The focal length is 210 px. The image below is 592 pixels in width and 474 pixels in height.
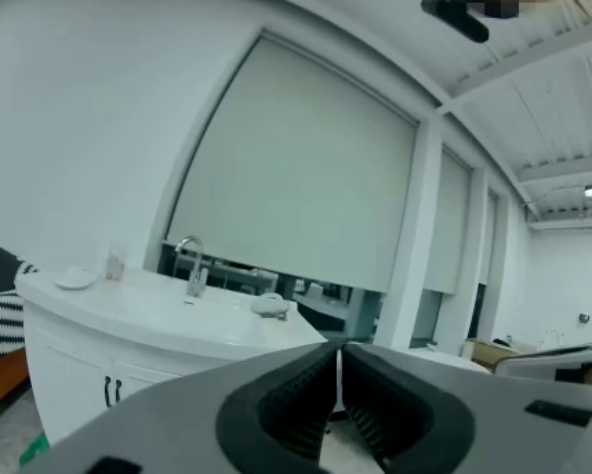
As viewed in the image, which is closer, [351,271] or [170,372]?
[170,372]

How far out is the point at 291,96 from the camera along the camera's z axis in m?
1.305

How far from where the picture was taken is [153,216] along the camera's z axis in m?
0.914

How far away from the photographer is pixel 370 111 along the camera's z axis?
150.5 centimetres

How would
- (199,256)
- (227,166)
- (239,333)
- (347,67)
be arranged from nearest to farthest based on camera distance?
(239,333), (199,256), (227,166), (347,67)

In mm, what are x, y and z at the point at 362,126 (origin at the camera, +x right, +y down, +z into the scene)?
(495, -881, 1473)

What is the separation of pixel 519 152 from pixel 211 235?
3.444m

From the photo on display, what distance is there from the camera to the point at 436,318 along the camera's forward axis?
1.949 meters

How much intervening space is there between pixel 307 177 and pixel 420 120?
1.377 metres

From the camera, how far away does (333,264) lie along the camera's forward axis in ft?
4.510

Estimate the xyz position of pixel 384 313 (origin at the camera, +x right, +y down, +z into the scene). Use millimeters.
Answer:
(685, 609, 1484)

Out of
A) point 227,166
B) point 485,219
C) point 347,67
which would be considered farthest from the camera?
point 485,219

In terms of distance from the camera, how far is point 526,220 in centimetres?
237.0

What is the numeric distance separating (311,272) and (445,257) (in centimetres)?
146.6

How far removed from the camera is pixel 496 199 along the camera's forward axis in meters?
2.234

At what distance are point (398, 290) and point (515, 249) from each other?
263.7 cm

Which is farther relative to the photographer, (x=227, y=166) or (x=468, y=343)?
(x=468, y=343)

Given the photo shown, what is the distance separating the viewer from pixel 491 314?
192.7cm

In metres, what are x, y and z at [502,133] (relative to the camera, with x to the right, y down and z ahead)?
(2.290, -1.239, 1.515)

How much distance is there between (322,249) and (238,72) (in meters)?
1.317

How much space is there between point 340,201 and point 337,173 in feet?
0.645

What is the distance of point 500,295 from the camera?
1.901 metres

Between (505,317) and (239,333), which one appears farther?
(505,317)
